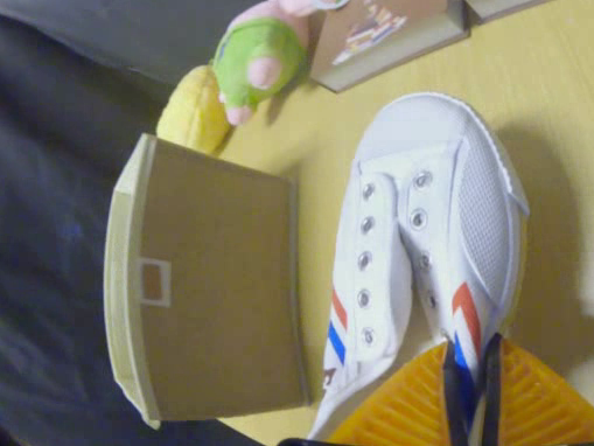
Prompt: How do the point at 538,68 and the point at 378,43 compare, which is closer to the camera?
Response: point at 538,68

Prompt: How much is the distance from the point at 201,417 to the point at 435,405? I need it in cm. Number only.
Response: 26

Prompt: What's the spatial distance between the point at 441,58 and the point at 538,68? I need it in cm. Number only.
Response: 10

Prompt: Assess if the point at 435,405 is at a larger distance from the camera than the point at 174,85. Return a boolean.
Response: false

Prompt: Looking at this photo, is the point at 208,55 farther from the camera than the point at 441,58? Return a boolean.
Response: true

